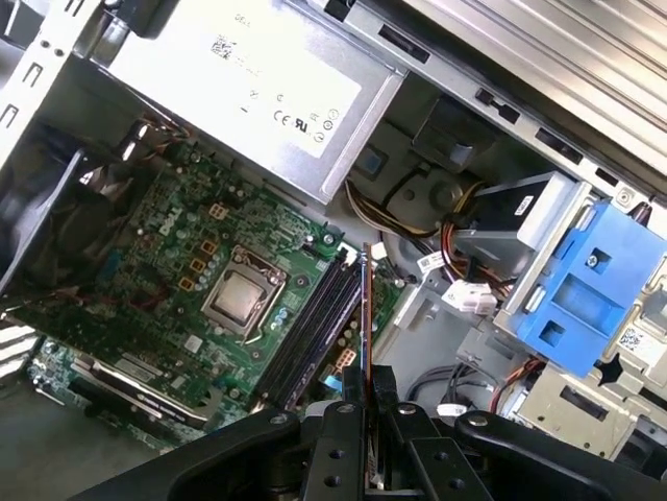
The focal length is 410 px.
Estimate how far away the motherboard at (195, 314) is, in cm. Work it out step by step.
True span ~ 23.9 cm
Endpoints: (129, 426), (270, 189)
Apparent span = sqrt((270 - 129)**2 + (426 - 189)**2) = 276 px
Depth = focal length * true span / apparent span = 410 * 23.9 / 276 = 35.5 cm
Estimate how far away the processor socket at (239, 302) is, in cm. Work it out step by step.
True span ~ 6.6 cm
Endpoints: (225, 327), (263, 260)
Apparent span = sqrt((263 - 225)**2 + (327 - 260)**2) = 77 px
Depth = focal length * true span / apparent span = 410 * 6.6 / 77 = 35.1 cm
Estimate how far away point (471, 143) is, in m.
0.213
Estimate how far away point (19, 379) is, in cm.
34.9
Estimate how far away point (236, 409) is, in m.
0.361
